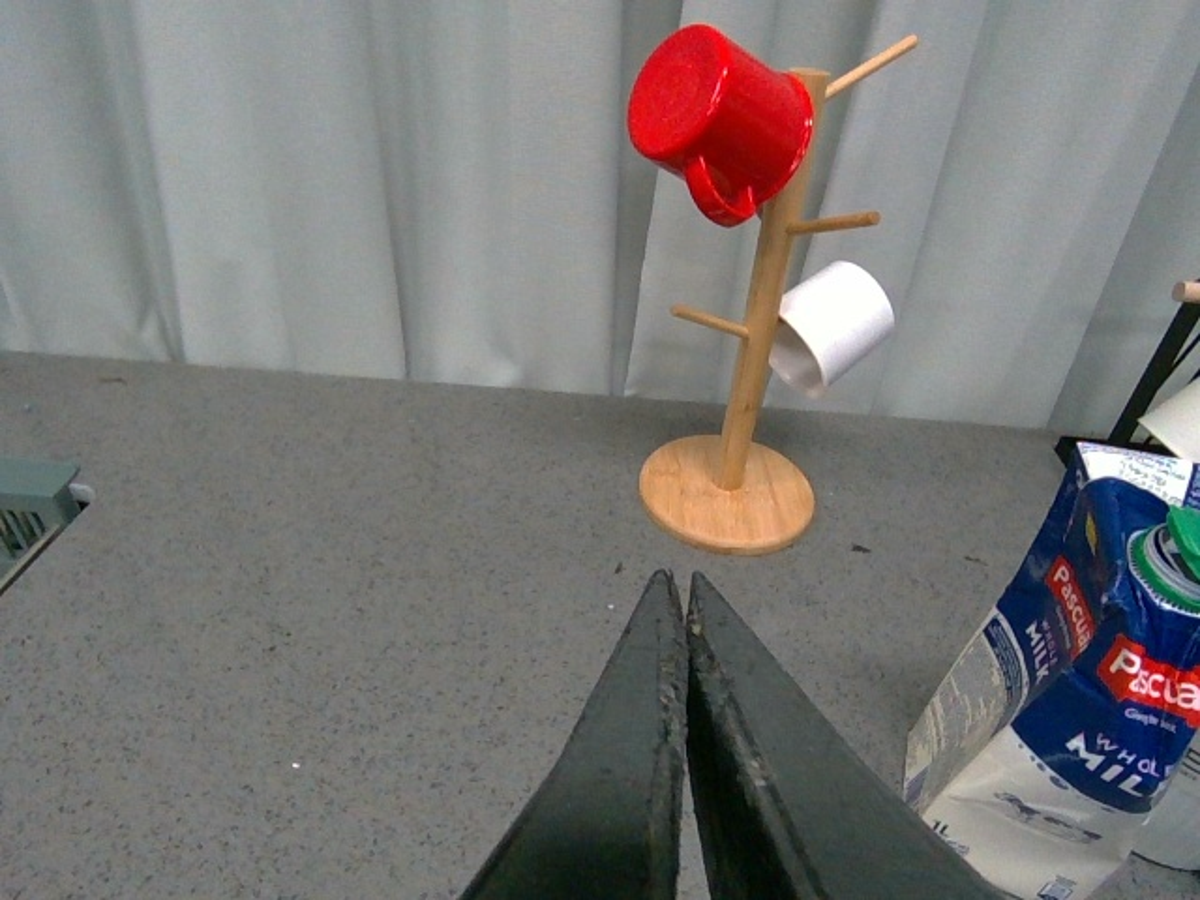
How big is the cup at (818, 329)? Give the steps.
Actual span ≈ 9.2 cm
Edges: (774, 368), (875, 281)
Span in the image = √((875 − 774)² + (368 − 281)²) = 133 px
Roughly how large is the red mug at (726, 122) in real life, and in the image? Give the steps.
Actual span ≈ 9.4 cm
Edges: (652, 52), (788, 181)
Span in the image = √((788 − 652)² + (181 − 52)²) = 187 px
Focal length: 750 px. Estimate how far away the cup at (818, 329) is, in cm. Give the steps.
Distance from the camera = focal length × actual span ÷ span in the image = 750 × 9.2 ÷ 133 = 51.9 cm
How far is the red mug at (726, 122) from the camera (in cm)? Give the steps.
Distance from the camera = focal length × actual span ÷ span in the image = 750 × 9.4 ÷ 187 = 37.7 cm
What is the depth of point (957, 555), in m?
0.53
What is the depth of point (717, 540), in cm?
51.0
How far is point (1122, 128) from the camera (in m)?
0.53
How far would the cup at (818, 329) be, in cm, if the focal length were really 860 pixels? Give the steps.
Distance from the camera = focal length × actual span ÷ span in the image = 860 × 9.2 ÷ 133 = 59.5 cm
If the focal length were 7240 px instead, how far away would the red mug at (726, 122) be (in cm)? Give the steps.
Distance from the camera = focal length × actual span ÷ span in the image = 7240 × 9.4 ÷ 187 = 363.9 cm
